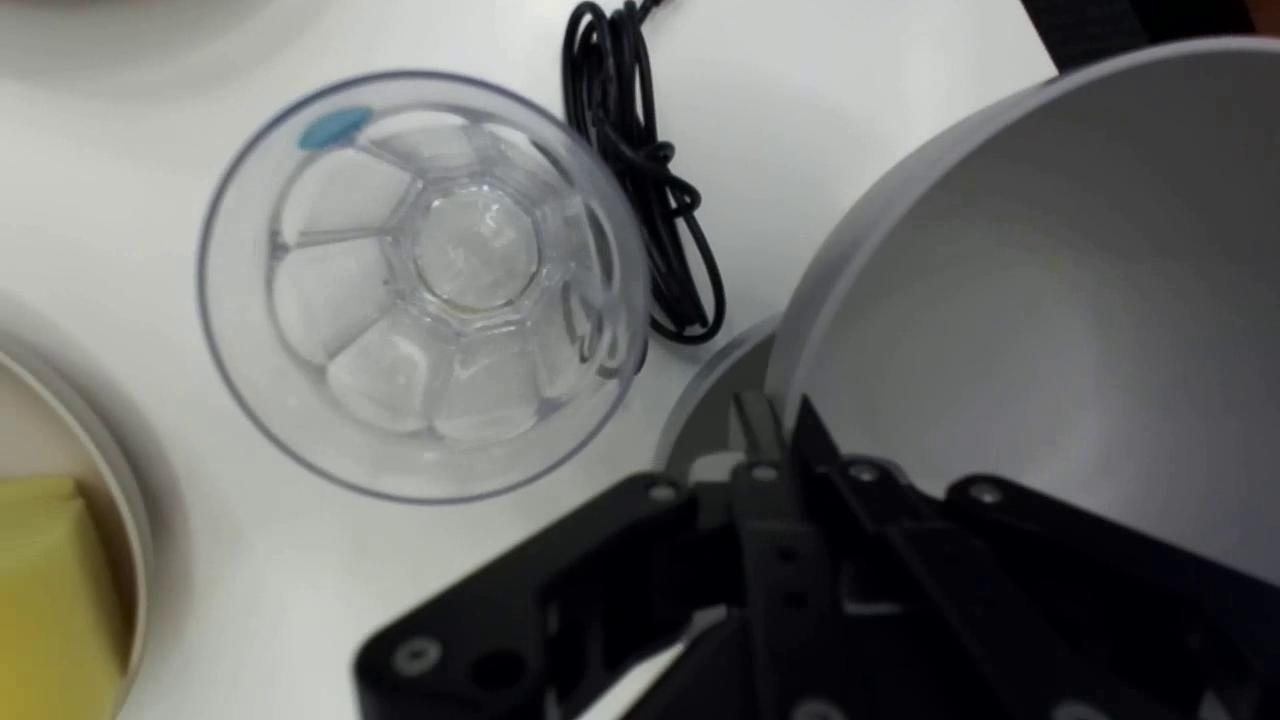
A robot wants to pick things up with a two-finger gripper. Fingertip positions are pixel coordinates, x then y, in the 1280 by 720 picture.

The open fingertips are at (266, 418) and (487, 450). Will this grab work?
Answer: No

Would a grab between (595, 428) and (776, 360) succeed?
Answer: No

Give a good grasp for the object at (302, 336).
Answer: [[247, 113], [354, 198]]

